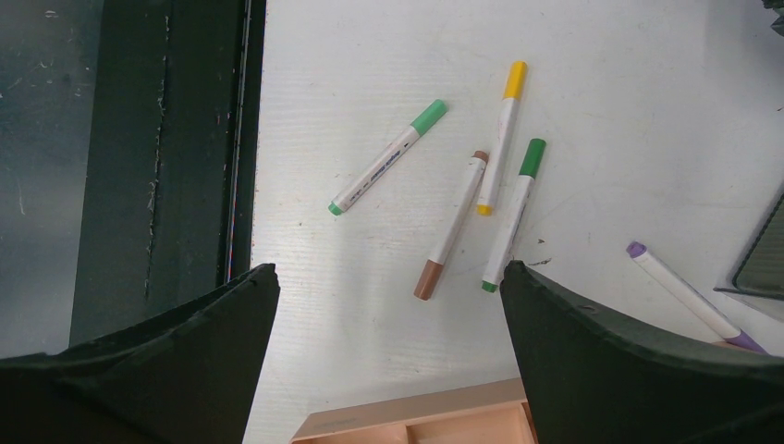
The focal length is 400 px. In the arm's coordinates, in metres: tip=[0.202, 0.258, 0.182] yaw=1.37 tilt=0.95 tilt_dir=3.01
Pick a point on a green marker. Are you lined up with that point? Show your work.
Green marker: pixel (431, 115)
Spot straight below the gripper: (412, 262)
Gap right in the picture ≈ 0.016 m
Gap up in the picture ≈ 0.117 m
Picture right, in the arm's axes = (cos(yaw), sin(yaw)) = (cos(1.37), sin(1.37)) = (0.199, 0.980)
Picture up, in the arm's axes = (-sin(yaw), cos(yaw)) = (-0.980, 0.199)
Move = gap right · picture right + gap up · picture up = 0.016 · (0.199, 0.980) + 0.117 · (-0.980, 0.199) = (-0.111, 0.039) m
Goal = tip + move = (0.202, 0.258) + (-0.111, 0.039) = (0.091, 0.297) m
Distance to move = √((-0.111)² + 0.039²) = 0.118 m
Lined up (within 0.02 m)? 0.118 ≥ 0.02, so no
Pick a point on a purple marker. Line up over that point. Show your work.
Purple marker: pixel (733, 335)
Spot straight below the gripper: (412, 262)
Gap right in the picture ≈ 0.237 m
Gap up in the picture ≈ -0.054 m
Picture right, in the arm's axes = (cos(yaw), sin(yaw)) = (cos(1.37), sin(1.37)) = (0.199, 0.980)
Picture up, in the arm's axes = (-sin(yaw), cos(yaw)) = (-0.980, 0.199)
Move = gap right · picture right + gap up · picture up = 0.237 · (0.199, 0.980) + (-0.054) · (-0.980, 0.199) = (0.100, 0.222) m
Goal = tip + move = (0.202, 0.258) + (0.100, 0.222) = (0.302, 0.480) m
Distance to move = √(0.100² + 0.222²) = 0.243 m
Lined up before the move (within 0.02 m)? 0.243 ≥ 0.02, so no
